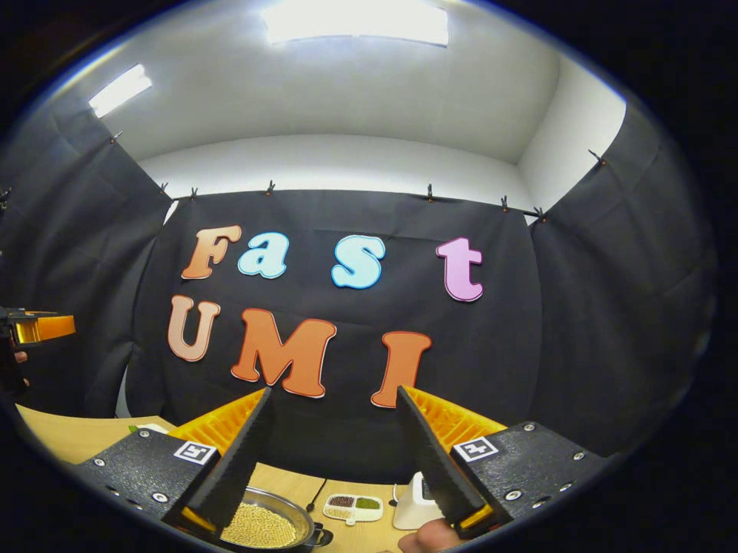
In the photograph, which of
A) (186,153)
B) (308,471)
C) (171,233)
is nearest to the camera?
(308,471)

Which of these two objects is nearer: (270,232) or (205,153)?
(270,232)

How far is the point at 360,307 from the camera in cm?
73.0

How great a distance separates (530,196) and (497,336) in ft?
5.961

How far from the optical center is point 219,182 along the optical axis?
143.0cm

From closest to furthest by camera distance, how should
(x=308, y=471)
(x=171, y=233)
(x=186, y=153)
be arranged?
(x=308, y=471), (x=171, y=233), (x=186, y=153)

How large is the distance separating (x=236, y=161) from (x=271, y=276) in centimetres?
134.8

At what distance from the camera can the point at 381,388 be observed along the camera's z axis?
644 millimetres

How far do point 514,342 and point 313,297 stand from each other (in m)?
0.656

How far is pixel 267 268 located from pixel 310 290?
7.26 inches

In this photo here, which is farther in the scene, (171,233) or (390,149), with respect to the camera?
(390,149)

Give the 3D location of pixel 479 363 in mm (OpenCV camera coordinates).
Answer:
(341, 280, 668)

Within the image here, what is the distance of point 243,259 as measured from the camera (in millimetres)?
797

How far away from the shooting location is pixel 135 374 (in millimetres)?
617

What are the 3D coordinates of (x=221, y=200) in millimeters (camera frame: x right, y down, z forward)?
(-603, -387, 904)

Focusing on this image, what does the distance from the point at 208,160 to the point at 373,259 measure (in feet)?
5.544

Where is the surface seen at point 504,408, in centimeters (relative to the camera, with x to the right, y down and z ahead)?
(45.9, 45.1, 61.7)

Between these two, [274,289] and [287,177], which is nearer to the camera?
[274,289]

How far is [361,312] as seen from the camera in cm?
72.4

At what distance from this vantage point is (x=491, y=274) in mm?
781

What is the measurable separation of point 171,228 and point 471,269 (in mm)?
1189

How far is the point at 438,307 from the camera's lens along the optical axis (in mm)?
733

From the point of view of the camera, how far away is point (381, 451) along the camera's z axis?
578 mm
